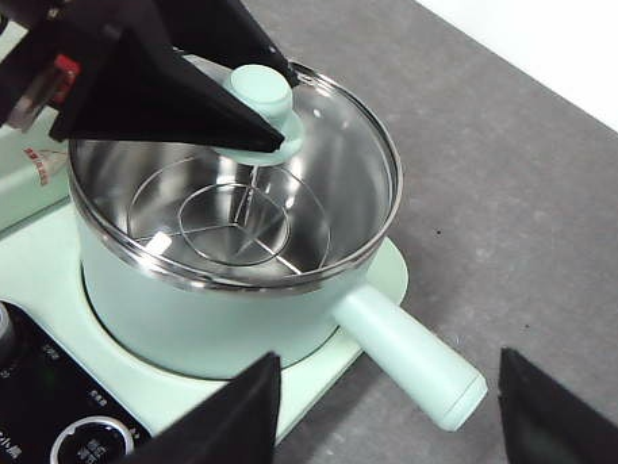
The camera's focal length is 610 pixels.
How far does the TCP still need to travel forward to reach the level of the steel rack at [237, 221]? about 0.217 metres
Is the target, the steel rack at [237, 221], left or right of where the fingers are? left
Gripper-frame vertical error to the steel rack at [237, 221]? down by 0.050 metres
